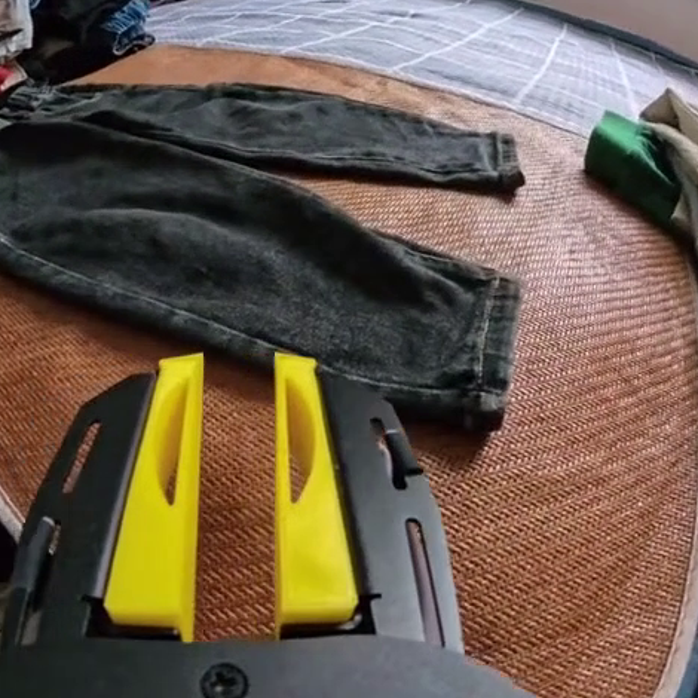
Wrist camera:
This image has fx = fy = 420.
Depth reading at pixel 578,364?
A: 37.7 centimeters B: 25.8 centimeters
B
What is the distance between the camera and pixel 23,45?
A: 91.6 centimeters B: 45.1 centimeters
B
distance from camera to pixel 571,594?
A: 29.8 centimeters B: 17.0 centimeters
B
